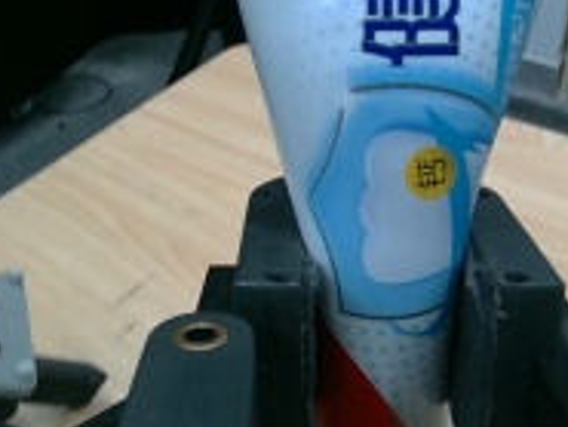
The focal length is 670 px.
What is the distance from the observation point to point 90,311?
1.303 ft

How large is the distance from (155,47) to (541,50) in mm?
1067

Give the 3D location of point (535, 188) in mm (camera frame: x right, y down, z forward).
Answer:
(168, -16, 437)

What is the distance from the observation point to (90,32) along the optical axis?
1.559 m

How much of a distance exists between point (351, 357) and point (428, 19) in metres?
0.042

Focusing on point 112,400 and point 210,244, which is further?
point 210,244

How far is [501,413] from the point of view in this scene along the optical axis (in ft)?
0.257

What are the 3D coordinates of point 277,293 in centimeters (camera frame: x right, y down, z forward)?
(-0.1, 0.9, 7.5)

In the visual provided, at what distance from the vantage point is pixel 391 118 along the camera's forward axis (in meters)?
0.072

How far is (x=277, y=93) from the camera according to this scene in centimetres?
7.6

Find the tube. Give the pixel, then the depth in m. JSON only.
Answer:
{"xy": [400, 127], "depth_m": 0.073}

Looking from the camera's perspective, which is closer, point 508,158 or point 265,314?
point 265,314

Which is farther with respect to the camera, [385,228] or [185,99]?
[185,99]

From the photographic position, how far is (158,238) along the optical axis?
0.438 metres

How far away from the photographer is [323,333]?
0.085 m

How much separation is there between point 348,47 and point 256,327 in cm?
3.3

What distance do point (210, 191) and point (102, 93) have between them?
1.417m

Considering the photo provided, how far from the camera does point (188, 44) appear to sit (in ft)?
5.234
